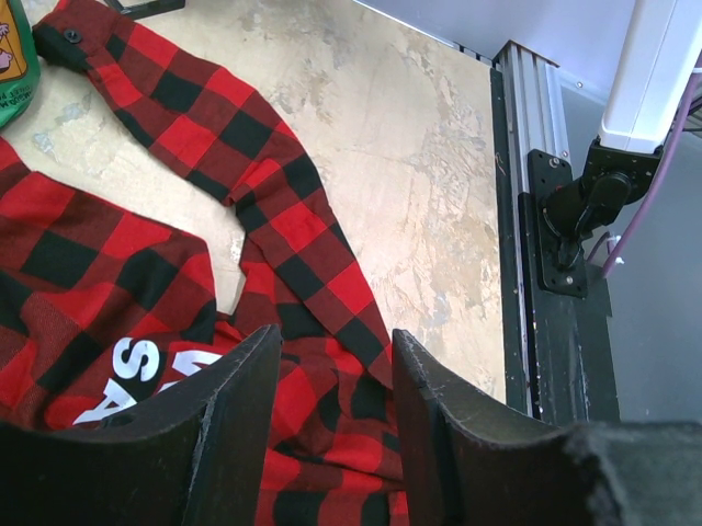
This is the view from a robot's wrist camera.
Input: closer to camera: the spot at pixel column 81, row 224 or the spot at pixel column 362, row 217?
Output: the spot at pixel column 81, row 224
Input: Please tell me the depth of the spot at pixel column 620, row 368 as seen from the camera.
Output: approximately 49.8 cm
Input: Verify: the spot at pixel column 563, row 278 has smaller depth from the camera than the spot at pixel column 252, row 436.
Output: no
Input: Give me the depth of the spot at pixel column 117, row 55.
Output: approximately 37.3 cm
